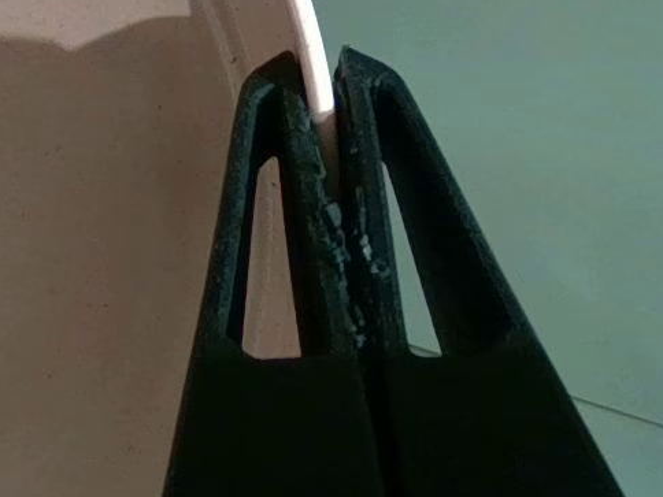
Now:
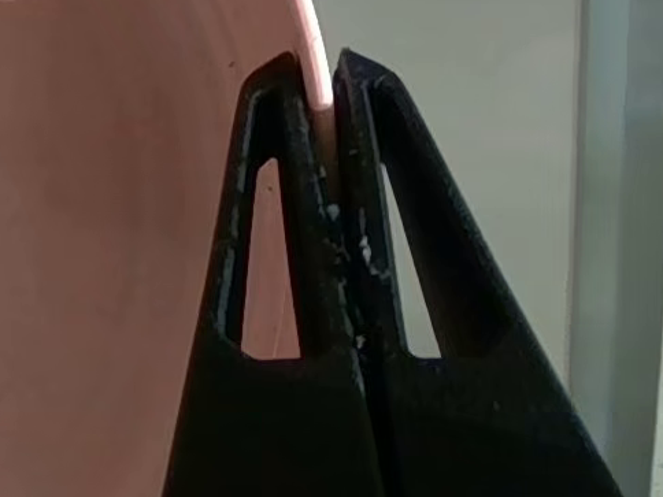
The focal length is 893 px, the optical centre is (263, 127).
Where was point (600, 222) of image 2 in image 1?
out of view
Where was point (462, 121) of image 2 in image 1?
[648, 94]
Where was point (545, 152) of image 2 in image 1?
out of view
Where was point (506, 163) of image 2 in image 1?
out of view
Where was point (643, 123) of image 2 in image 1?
out of view
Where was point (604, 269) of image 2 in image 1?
out of view
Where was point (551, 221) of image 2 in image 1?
out of view
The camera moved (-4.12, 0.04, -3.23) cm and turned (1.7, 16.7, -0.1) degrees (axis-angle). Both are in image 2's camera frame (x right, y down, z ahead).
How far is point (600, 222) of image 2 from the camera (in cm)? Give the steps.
In image 1: out of view, so can't triangulate
Depth ≈ 34.7 cm
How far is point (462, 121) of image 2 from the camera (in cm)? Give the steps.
In image 1: (648, 94)
Lens distortion: small
Corrected for the turn = (648, 94) rotated by (-1.7, -16.7, 0.1) degrees = (367, 123)
Shift in x = 367 - 462 = -95 px
Pixels from centre = 367 - 263 = 104 px
Depth = (focal length * move right - pixels from centre * move ahead) / shift = (893 * (-4.12) - 104 * (-3.23)) / (-95) = (-3679.16 - (-335.92)) / (-95) = -3343.24 / (-95) = 35.2 cm
